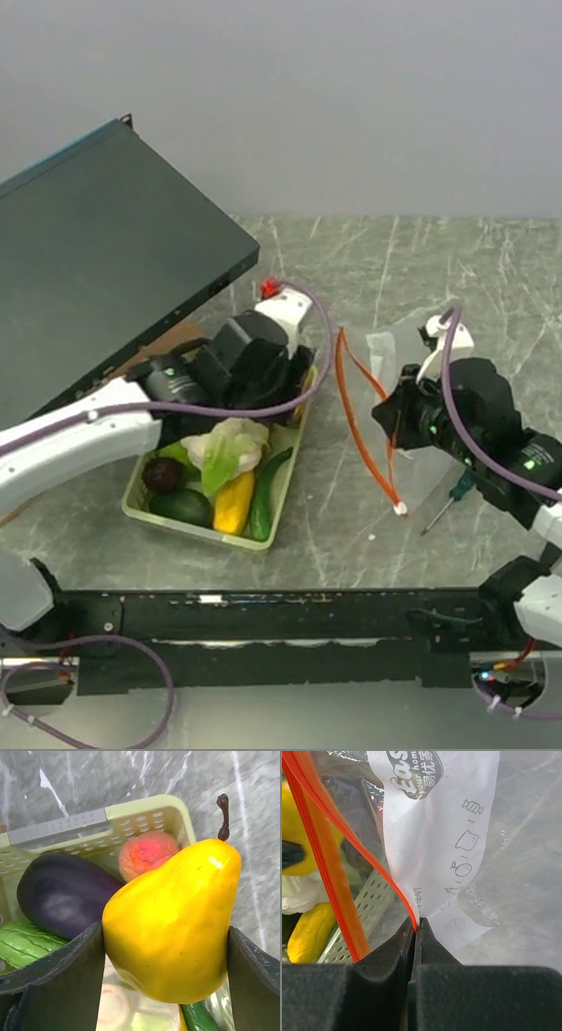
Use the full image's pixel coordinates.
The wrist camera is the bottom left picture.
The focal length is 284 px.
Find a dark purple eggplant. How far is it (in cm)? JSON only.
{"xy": [65, 900], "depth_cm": 23.6}
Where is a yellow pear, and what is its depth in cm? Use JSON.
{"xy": [170, 921], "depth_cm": 12.0}
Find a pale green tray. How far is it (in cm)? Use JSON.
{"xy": [68, 821], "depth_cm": 22.6}
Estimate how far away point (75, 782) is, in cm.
30.8
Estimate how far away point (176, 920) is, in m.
0.120
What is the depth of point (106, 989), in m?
0.194
